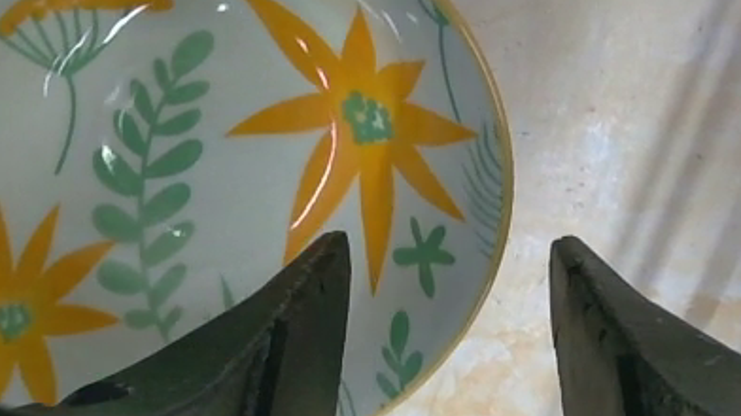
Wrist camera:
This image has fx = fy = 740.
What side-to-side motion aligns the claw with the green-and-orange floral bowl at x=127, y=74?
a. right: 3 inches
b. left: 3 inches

b

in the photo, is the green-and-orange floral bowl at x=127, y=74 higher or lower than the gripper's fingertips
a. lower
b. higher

b

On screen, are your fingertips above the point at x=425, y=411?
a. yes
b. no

a

